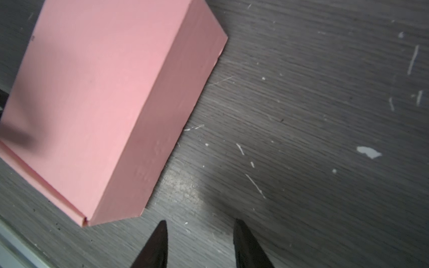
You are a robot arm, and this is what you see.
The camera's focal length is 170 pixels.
Compare the depth of pixel x=218, y=258 and the box located at x=96, y=84; which is closer to the camera? the box located at x=96, y=84
Pixel x=143, y=94 and pixel x=78, y=236: how much farther off is the second one? 6.0 cm
How much distance lies between pixel x=72, y=184 and the box located at x=96, y=84, point to point? 6.2 cm
Which of pixel x=72, y=184 and pixel x=143, y=194 is the camera farther from? pixel x=143, y=194
Tell me the distance from the camera to pixel x=167, y=181. 13.7 cm
